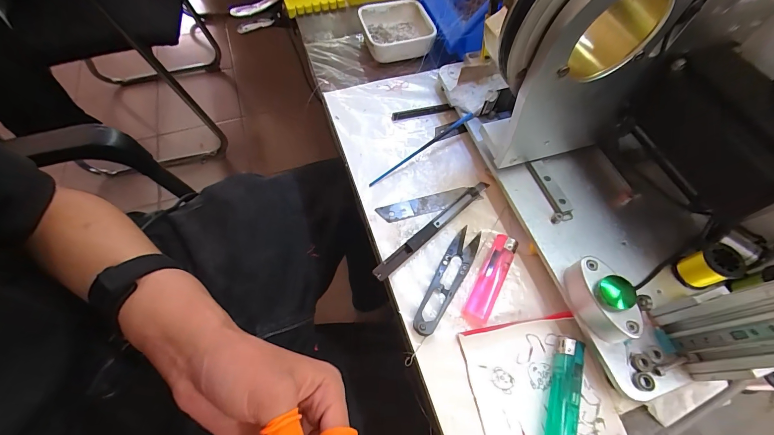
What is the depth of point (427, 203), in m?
0.31
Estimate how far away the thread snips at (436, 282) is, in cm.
27.3
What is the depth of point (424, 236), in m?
0.29
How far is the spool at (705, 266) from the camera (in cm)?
24.9
